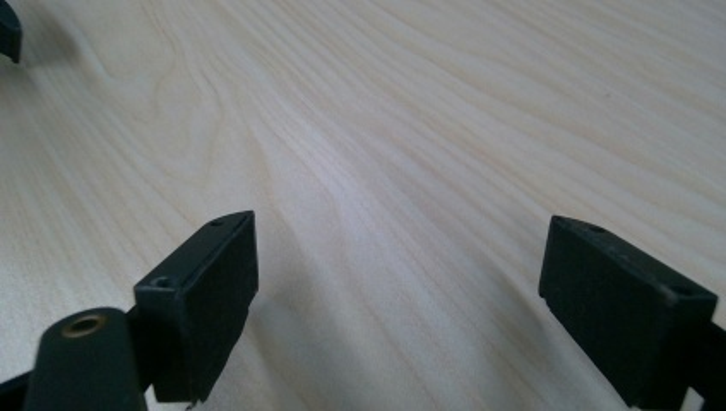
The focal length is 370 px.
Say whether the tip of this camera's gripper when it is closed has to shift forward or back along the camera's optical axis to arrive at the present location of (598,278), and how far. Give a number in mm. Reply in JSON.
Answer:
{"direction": "back", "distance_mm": 39}

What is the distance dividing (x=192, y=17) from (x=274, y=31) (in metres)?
0.041

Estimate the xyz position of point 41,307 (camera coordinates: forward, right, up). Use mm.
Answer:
(103, -89, -28)

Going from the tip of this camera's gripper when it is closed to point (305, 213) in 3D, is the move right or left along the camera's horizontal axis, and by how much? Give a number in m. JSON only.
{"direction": "left", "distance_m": 0.027}

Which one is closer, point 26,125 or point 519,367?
point 519,367

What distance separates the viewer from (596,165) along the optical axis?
0.137 meters

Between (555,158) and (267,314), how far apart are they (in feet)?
0.376

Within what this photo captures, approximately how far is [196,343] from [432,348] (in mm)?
63

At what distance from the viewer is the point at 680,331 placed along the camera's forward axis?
6.0 cm

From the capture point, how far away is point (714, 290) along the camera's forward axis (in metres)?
0.113

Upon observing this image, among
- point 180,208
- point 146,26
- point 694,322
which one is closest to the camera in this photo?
point 694,322

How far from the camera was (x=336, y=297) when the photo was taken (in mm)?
107

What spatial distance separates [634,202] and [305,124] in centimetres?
12.1

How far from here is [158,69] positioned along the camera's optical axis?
0.156 metres

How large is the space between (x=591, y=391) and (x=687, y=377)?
4.0cm

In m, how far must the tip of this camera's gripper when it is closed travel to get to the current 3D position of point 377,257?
0.011

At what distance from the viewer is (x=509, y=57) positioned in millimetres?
169

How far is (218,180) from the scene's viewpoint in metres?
0.127

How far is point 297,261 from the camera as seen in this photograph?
0.370ft

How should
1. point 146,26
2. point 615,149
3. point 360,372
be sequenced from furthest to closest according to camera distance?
point 146,26
point 615,149
point 360,372

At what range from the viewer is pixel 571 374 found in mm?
99

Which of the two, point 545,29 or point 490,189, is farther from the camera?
point 545,29

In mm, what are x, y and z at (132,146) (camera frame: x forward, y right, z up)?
(134, -83, 21)

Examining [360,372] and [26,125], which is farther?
[26,125]

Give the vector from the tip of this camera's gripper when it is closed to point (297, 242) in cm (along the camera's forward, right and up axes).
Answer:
(0.4, -2.9, -0.5)

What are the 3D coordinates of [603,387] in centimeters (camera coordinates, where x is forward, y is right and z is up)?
(9.7, 6.3, -4.8)

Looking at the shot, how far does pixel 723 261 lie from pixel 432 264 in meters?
0.094
